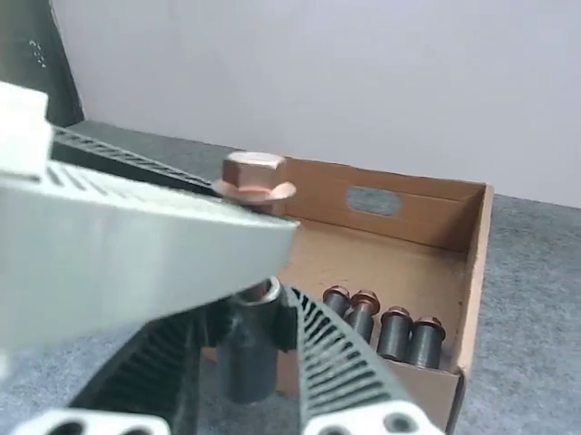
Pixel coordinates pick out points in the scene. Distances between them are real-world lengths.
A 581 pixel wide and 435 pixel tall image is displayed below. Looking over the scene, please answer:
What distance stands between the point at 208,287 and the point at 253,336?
1.58 inches

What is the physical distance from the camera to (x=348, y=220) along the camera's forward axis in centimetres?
37.4

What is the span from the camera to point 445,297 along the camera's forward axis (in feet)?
0.98

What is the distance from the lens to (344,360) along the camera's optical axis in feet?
0.30

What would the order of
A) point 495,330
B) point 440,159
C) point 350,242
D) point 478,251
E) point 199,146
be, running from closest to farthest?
point 478,251, point 495,330, point 350,242, point 440,159, point 199,146

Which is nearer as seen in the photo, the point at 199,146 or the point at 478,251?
the point at 478,251

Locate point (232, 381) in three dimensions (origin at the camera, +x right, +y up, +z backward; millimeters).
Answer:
(-15, -48, -117)

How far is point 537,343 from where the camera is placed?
26.1 centimetres

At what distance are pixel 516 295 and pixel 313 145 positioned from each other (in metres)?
0.28

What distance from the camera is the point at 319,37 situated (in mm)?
442

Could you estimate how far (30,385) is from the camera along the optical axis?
0.26 metres

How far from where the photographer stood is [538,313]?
28.3 cm

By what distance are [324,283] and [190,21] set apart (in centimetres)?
37.6

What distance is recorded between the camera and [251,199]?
0.303 ft

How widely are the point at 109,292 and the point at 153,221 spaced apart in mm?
12

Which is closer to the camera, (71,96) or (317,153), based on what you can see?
(317,153)

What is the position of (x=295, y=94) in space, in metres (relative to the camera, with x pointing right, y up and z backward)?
(0.013, 0.137, -0.485)
